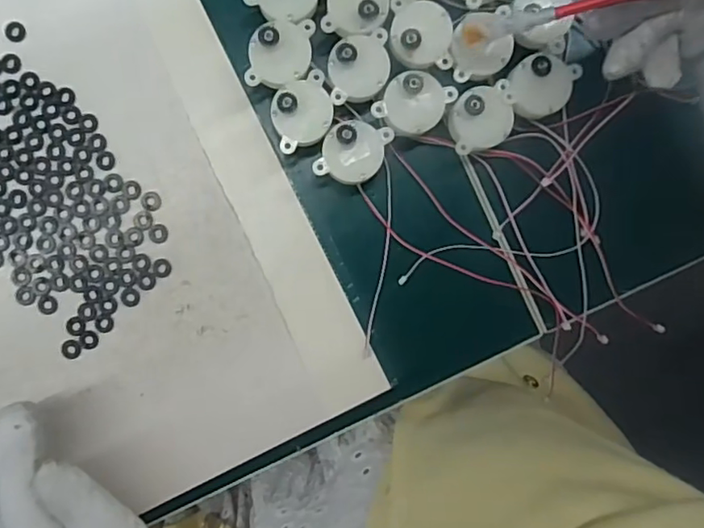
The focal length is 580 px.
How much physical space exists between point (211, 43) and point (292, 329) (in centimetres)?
16.6

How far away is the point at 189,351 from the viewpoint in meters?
0.32

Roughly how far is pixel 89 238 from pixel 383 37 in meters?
0.19

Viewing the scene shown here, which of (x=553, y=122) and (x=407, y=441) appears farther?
(x=553, y=122)

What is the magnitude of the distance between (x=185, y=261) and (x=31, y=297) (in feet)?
0.28

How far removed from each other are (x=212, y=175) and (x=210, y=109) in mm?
37

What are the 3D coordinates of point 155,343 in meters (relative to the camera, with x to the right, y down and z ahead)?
(-0.110, 0.045, 0.319)

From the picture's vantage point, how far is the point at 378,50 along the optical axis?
301mm

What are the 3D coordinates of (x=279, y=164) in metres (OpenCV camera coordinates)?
(-0.041, -0.056, 0.321)

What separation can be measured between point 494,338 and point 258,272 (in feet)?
0.47

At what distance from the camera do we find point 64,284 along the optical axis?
313mm

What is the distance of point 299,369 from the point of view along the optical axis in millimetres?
327

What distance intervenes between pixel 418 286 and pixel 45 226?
0.692 feet

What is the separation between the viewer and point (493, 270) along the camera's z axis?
0.34 metres

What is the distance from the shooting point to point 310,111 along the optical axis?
0.977ft

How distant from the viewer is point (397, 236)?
327 millimetres

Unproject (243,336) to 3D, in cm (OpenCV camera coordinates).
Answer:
(-6.1, 4.1, 32.2)

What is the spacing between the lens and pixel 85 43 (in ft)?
1.01

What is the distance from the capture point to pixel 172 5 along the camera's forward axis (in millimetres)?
314
